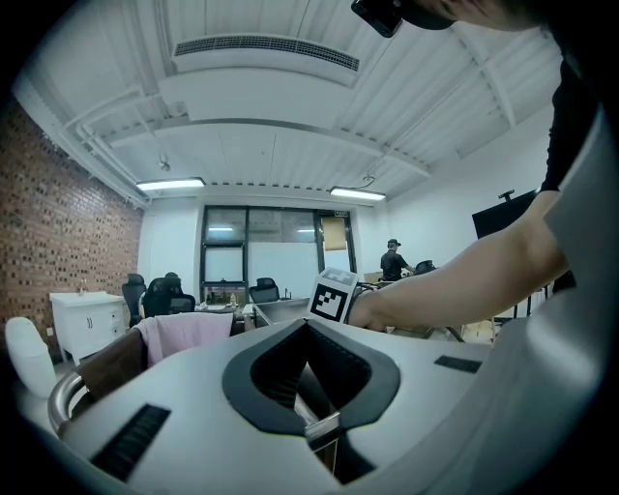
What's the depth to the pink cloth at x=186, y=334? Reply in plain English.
That's 0.31 meters.
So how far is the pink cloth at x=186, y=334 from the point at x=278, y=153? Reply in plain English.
About 2.44 meters.
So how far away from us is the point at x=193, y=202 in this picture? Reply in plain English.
Looks like 2.43 meters.
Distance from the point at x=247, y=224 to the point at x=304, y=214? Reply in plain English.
I'd say 1.36 meters.
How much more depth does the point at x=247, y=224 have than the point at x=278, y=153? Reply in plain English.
The point at x=247, y=224 sits 0.98 meters further back.
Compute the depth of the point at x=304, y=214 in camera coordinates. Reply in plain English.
3.52 meters from the camera.
